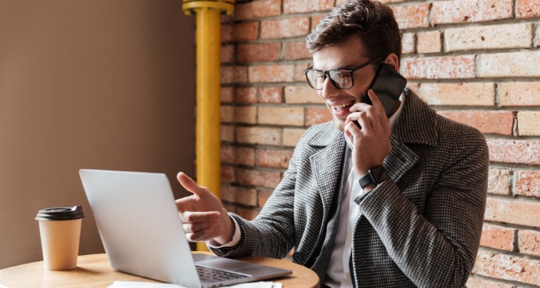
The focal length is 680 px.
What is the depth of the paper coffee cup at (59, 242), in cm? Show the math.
Opposite edges: (59, 207), (59, 270)
Real size ≈ 14.5 cm
Size in pixels = 270 − 207 = 63 px
Distance from the camera = focal length × real size / size in pixels = 680 × 14.5 / 63 = 156.5 cm
